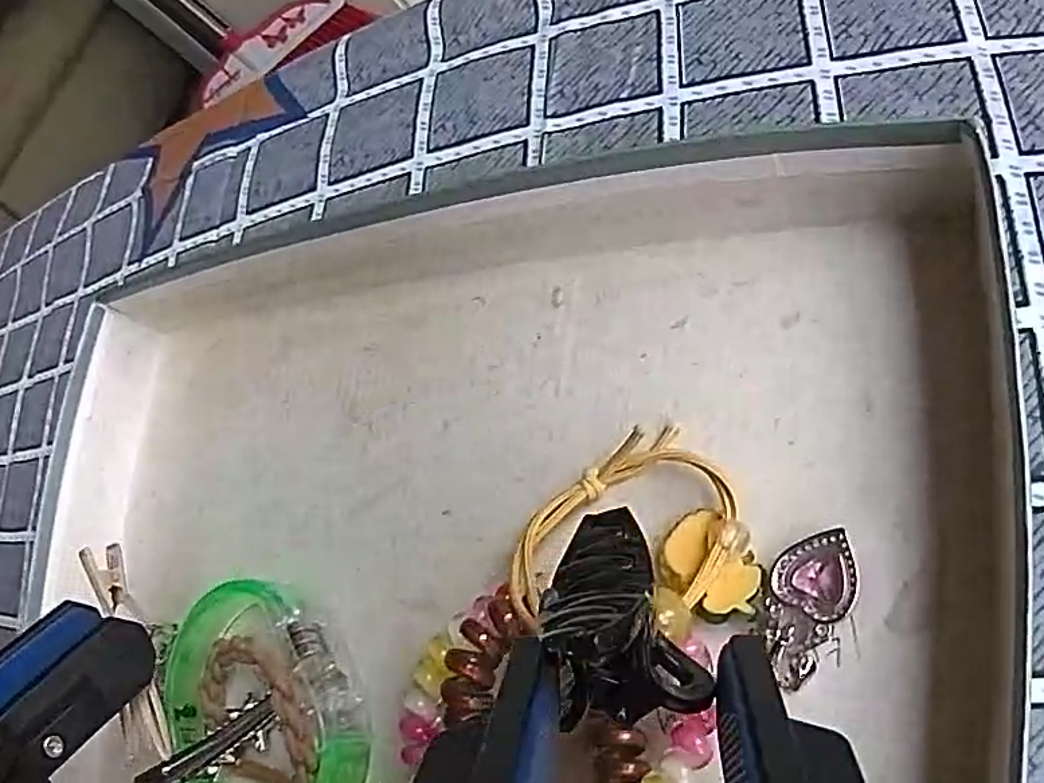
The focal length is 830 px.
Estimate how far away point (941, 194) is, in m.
0.165
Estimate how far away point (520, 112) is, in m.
0.236
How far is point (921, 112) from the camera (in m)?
0.187
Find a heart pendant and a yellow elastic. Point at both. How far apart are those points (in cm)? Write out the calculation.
Heart pendant: at (817, 580), depth ~ 16.1 cm
Yellow elastic: at (599, 480), depth ~ 18.4 cm
Difference across the image ~ 4.8 cm
Depth difference = 18.4 - 16.1 = 2.3 cm
Straight-line distance = sqrt(difference across the image**2 + depth difference**2) = sqrt(4.8**2 + 2.3**2) = 5.3 cm
